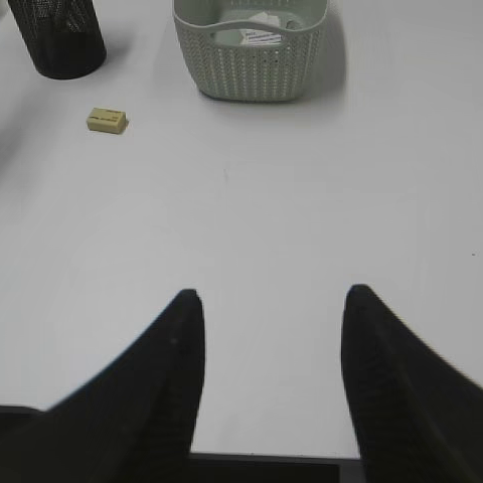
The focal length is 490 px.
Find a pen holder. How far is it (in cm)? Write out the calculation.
Position in the image: (57, 39)
Edge pixels: (25, 44), (97, 23)
Size in the image = √((97 - 25)² + (44 - 23)²) = 75 px
Real size ≈ 7.6 cm
Depth = focal length · real size / size in the image = 490 · 7.6 / 75 = 49.7 cm
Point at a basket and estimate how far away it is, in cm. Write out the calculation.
Position in the image: (248, 70)
Edge pixels: (182, 51), (321, 51)
Size in the image = 321 - 182 = 139 px
Real size ≈ 13.5 cm
Depth = focal length · real size / size in the image = 490 · 13.5 / 139 = 47.6 cm
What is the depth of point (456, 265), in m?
0.41
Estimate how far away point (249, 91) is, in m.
0.50
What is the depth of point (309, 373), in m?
0.35
